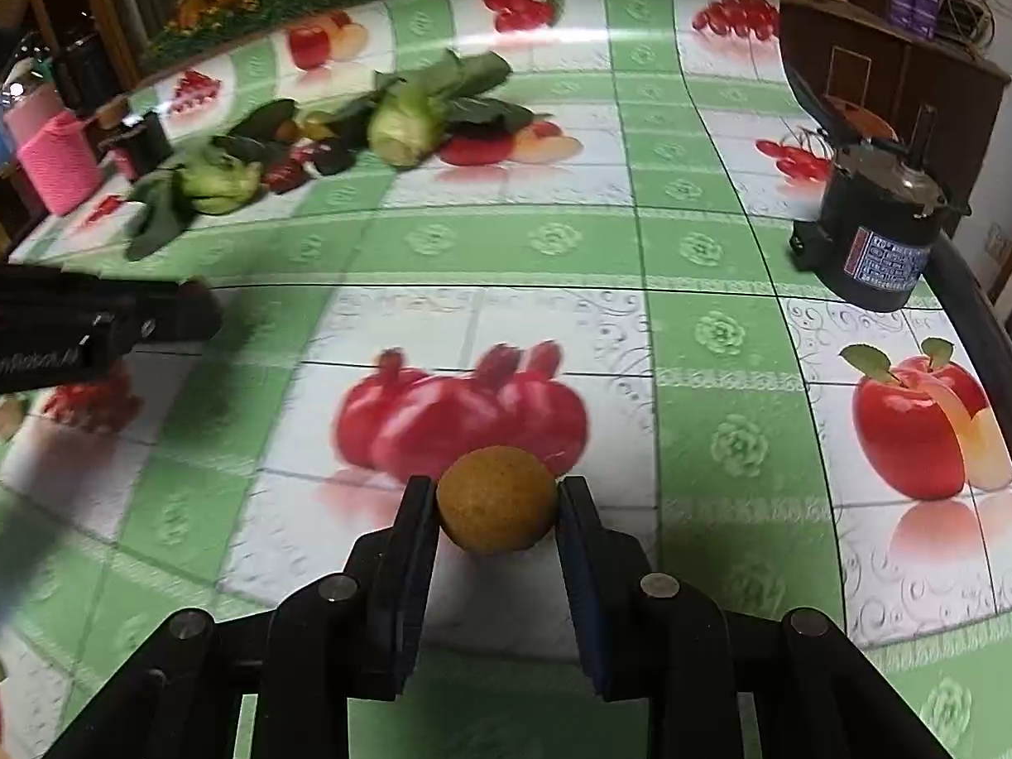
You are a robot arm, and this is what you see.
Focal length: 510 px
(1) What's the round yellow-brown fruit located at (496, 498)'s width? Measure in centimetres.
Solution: about 2.6 cm
